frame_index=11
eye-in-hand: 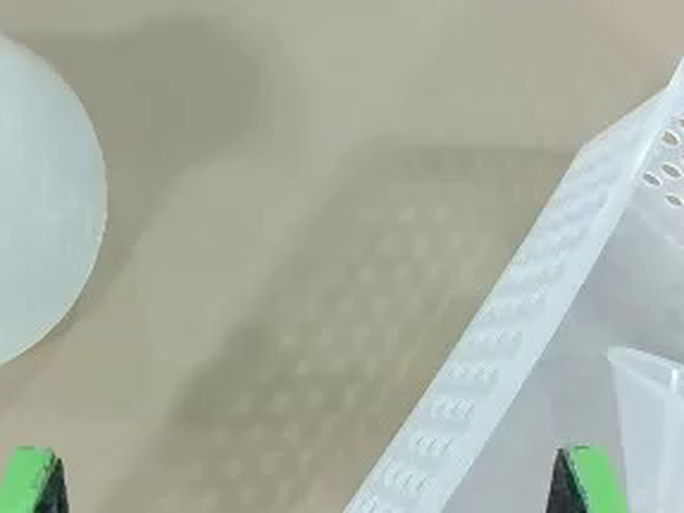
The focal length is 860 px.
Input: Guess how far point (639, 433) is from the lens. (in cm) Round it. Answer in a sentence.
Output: I'd estimate 30 cm.
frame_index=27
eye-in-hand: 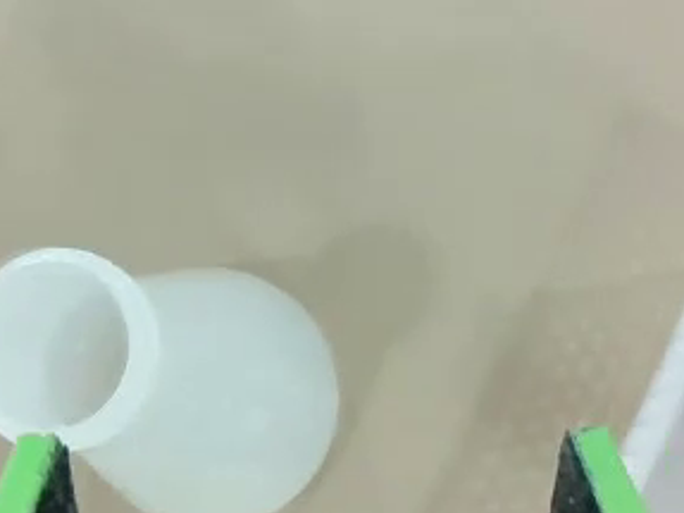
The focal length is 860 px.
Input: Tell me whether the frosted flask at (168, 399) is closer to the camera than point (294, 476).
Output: Yes
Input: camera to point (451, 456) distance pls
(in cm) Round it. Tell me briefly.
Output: About 34 cm.
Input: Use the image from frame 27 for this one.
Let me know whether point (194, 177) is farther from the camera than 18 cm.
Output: Yes
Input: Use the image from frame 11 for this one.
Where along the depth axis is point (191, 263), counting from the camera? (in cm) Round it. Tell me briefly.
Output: Around 26 cm.
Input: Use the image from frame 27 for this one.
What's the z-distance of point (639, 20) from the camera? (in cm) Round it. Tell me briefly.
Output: Estimated at 38 cm.
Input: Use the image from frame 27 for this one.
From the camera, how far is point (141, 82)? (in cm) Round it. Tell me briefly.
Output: 39 cm or so.
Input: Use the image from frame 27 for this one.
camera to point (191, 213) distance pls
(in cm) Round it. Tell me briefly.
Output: 37 cm, roughly.
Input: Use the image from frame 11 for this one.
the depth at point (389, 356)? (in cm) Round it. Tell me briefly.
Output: Close to 28 cm.
